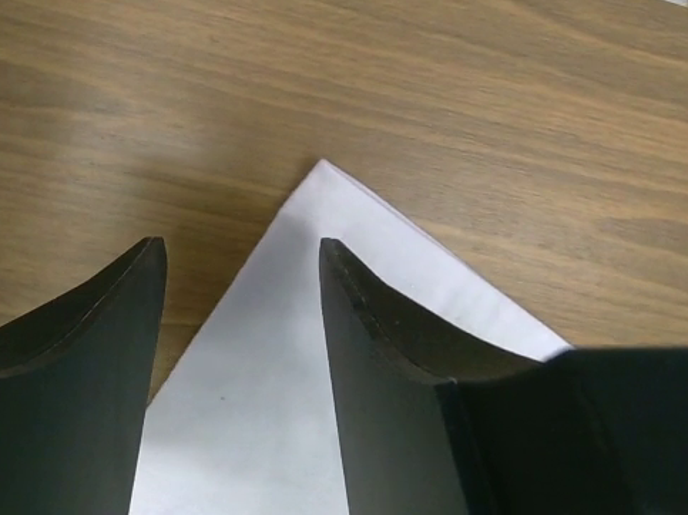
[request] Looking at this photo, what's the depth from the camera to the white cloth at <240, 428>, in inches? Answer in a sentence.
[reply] The distance between the lens and the white cloth at <240, 428> is 6.7 inches.
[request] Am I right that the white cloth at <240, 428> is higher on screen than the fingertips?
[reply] No.
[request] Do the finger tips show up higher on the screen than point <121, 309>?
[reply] Yes.
